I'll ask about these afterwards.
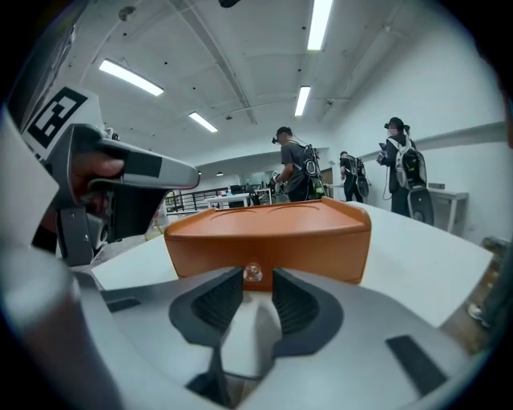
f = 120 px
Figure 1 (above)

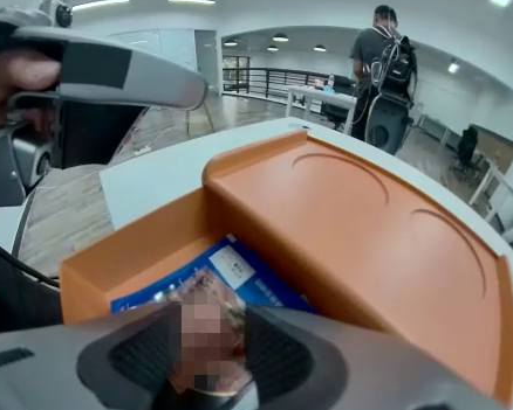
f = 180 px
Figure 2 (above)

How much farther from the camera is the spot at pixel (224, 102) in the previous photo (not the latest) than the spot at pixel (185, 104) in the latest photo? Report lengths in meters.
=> 2.64m
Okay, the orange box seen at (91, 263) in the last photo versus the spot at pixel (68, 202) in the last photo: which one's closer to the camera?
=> The orange box seen at (91, 263) in the last photo
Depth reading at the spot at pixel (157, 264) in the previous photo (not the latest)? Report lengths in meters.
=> 0.18m
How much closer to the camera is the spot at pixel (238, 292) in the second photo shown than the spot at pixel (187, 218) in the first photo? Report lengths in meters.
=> 0.07m
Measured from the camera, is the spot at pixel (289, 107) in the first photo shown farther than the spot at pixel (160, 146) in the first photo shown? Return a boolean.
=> False
